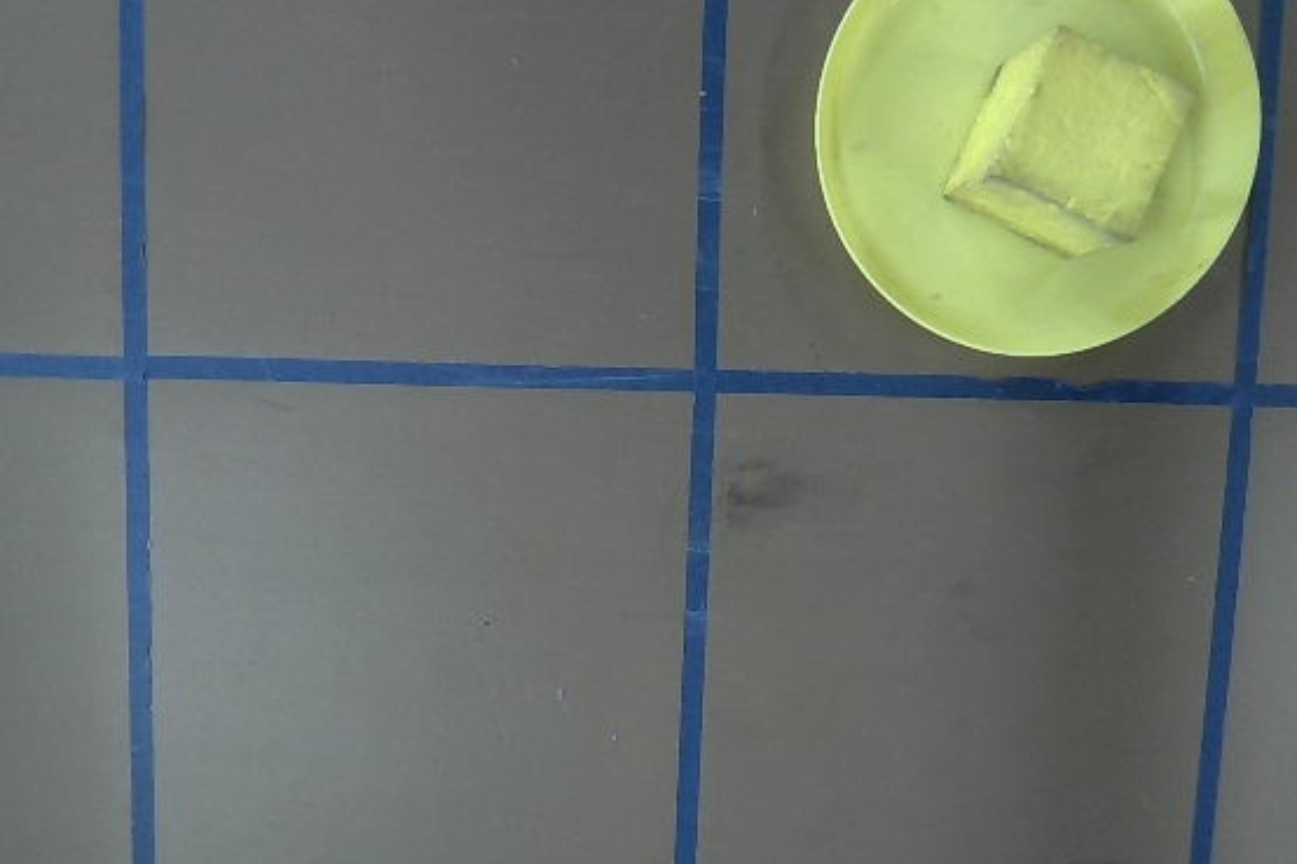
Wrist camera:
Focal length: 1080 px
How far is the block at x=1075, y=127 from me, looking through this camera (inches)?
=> 15.7
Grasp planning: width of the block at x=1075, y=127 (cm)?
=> 7.7
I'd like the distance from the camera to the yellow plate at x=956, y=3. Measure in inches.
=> 17.7
